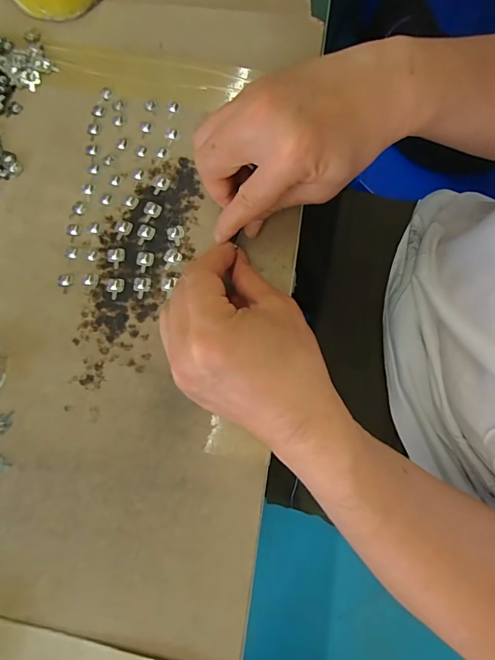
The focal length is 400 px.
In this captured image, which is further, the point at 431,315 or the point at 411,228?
the point at 411,228

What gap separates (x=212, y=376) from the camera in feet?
0.729

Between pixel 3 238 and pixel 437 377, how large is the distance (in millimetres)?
375

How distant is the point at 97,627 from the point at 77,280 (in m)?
0.232

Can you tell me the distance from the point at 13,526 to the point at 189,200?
0.258m

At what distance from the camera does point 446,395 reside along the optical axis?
1.118 feet

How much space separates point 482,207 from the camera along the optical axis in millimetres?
402

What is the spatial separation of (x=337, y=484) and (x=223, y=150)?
0.208m

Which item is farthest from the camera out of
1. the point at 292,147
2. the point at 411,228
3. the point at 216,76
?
the point at 411,228

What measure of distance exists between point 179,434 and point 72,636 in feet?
0.453

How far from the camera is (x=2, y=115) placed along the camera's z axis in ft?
1.069

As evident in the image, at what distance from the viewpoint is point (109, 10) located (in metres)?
0.329

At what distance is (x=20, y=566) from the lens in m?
0.296

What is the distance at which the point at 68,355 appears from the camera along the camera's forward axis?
306mm

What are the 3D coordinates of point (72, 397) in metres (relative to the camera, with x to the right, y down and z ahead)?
(-0.123, 0.046, 0.303)

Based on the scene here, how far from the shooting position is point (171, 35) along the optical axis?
1.041 ft

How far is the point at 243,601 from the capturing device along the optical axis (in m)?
0.282

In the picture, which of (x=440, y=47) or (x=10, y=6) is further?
(x=10, y=6)

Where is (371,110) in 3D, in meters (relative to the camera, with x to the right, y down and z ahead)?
(0.073, -0.130, 0.217)

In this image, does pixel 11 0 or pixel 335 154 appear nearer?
pixel 335 154

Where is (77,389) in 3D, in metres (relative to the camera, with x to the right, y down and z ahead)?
(-0.120, 0.040, 0.304)

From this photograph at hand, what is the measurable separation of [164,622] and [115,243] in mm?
260

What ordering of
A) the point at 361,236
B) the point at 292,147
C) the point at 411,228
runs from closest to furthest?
the point at 292,147, the point at 411,228, the point at 361,236
